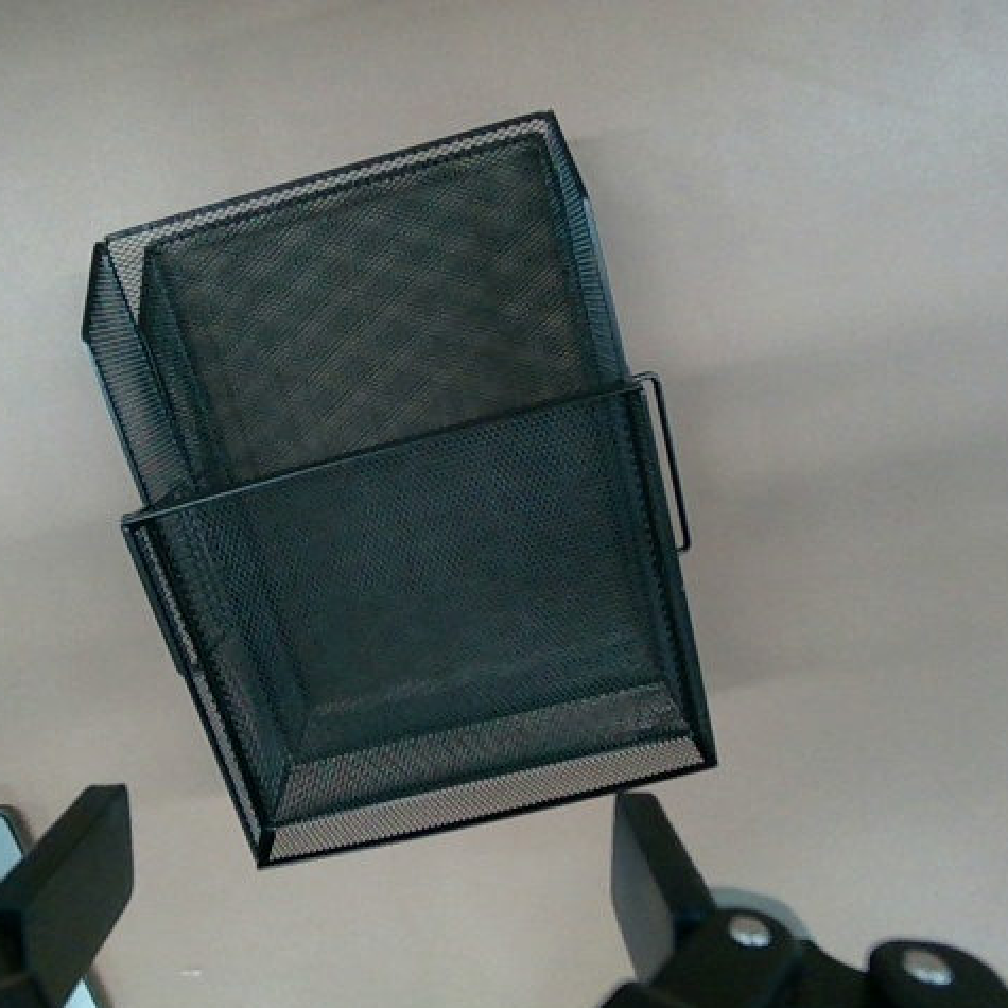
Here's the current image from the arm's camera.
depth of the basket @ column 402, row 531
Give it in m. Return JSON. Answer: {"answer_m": 0.536}
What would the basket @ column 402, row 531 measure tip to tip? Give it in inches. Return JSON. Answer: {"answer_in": 14.8}
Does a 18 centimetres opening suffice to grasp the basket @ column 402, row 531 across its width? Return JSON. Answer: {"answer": false}
